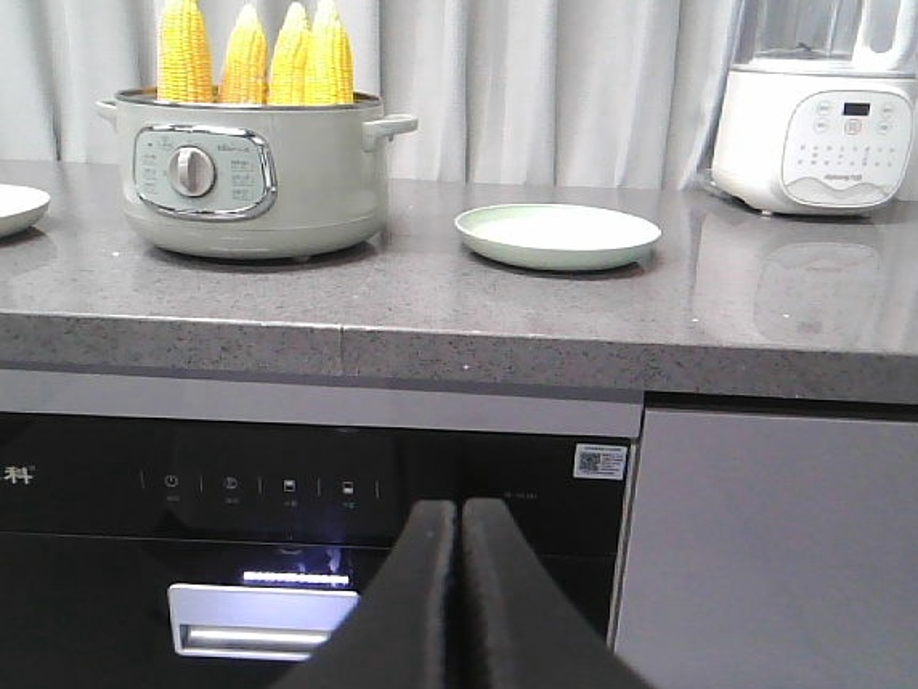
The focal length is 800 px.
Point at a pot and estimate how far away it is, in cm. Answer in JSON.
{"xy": [225, 180], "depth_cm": 67.7}
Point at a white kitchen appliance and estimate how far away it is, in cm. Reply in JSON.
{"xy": [817, 121], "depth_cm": 94.9}
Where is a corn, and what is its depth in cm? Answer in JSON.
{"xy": [185, 60], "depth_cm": 76.6}
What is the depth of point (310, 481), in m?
0.66
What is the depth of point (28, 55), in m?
0.92
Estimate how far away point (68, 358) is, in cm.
60.4
